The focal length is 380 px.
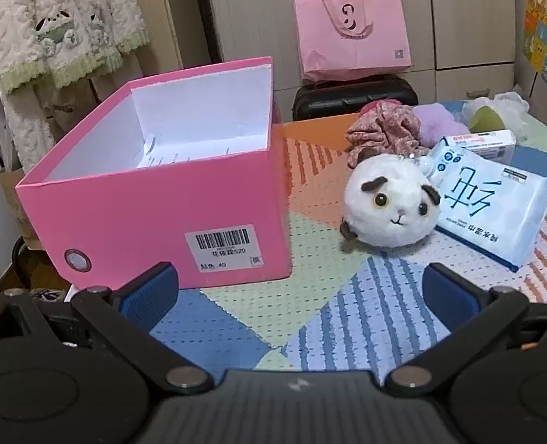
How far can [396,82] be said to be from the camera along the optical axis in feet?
3.310

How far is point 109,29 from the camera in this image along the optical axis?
0.986 metres

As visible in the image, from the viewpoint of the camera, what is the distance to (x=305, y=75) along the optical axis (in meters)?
1.014

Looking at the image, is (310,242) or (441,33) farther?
(441,33)

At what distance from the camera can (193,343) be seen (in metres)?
0.254

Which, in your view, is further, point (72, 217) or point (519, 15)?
point (519, 15)

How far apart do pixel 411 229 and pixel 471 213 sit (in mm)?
61

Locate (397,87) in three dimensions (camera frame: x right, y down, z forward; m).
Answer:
(0.348, -0.372, 0.987)

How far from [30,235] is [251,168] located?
1.401 meters

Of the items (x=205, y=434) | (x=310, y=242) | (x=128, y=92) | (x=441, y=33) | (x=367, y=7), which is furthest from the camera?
(x=441, y=33)

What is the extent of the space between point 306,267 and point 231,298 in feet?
0.209

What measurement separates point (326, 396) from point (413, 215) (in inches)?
7.87

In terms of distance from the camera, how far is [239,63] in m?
0.460

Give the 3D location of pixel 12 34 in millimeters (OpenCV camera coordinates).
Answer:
(-612, -402, 647)

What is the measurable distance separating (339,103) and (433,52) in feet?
1.432

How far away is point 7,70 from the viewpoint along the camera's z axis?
0.669 meters

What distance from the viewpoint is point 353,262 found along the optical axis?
29.4cm

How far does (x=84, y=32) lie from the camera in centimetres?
84.2

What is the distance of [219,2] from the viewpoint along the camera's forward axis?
1006mm

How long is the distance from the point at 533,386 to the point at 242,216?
216 millimetres

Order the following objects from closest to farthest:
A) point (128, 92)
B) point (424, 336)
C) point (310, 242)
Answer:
point (424, 336) < point (310, 242) < point (128, 92)

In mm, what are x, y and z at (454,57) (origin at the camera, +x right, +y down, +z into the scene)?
(614, -547, 1109)

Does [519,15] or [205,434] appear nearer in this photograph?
[205,434]
